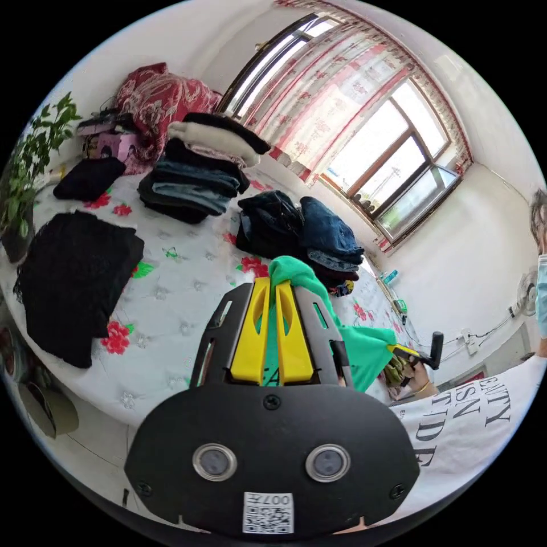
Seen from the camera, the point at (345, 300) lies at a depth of 114 centimeters.
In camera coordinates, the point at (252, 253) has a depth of 86 centimeters.
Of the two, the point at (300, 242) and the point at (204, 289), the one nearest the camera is the point at (204, 289).
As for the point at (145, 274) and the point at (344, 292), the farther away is the point at (344, 292).
